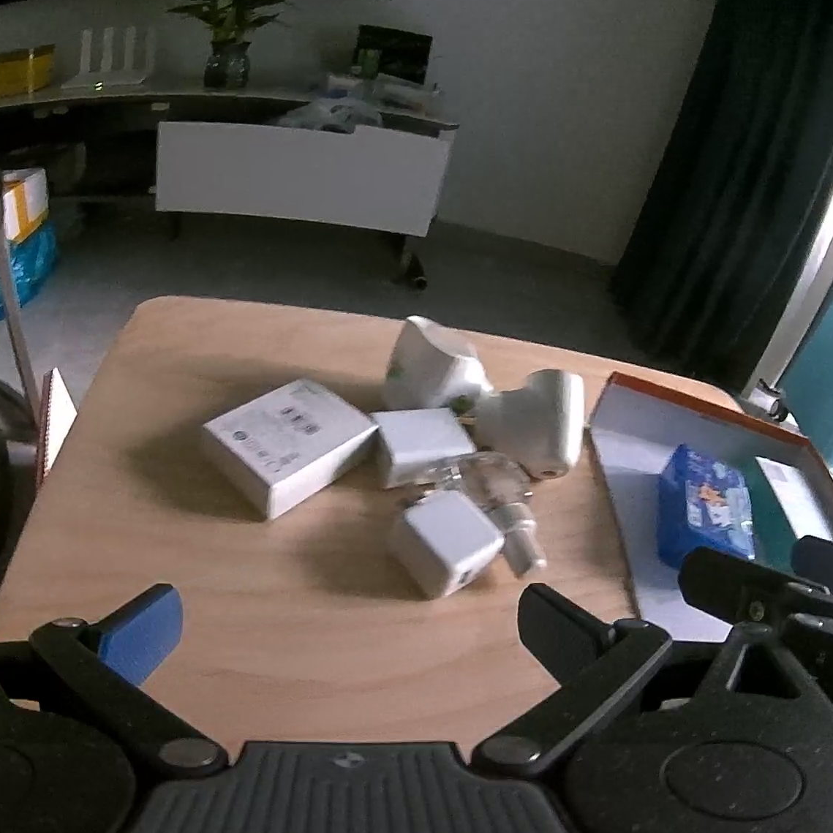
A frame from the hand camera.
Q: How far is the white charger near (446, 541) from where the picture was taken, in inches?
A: 9.6 inches.
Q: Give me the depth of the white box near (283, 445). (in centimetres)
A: 27.3 centimetres.
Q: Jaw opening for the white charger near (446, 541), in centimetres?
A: 4.5 centimetres.
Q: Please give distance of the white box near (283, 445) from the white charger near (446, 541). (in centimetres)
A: 9.3 centimetres.
